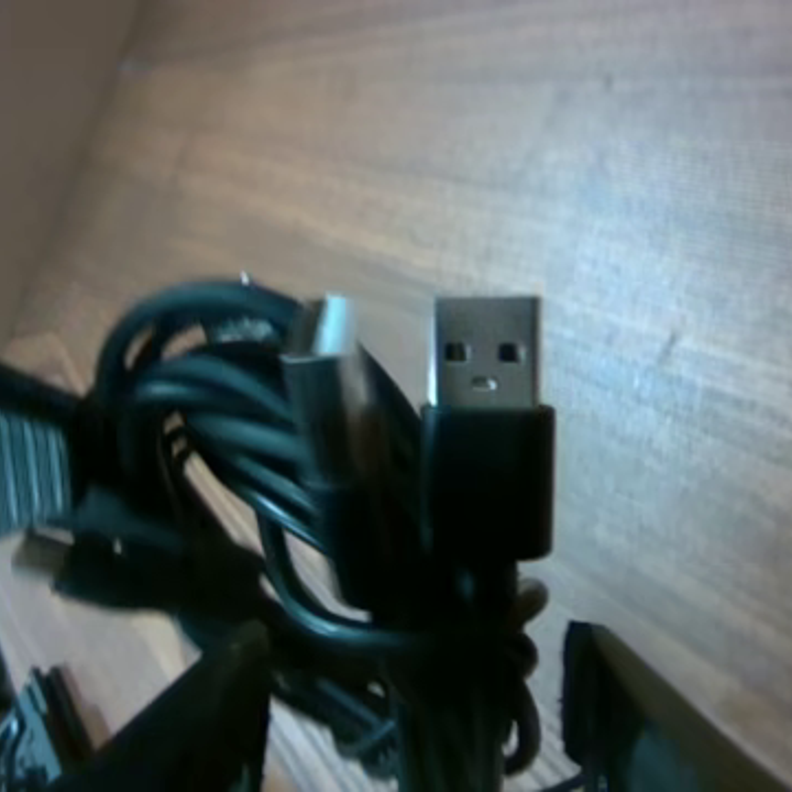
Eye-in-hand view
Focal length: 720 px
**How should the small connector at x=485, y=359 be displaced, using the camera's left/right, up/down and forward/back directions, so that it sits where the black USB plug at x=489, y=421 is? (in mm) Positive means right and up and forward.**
+0, -7, -1

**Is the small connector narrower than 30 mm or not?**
Yes.

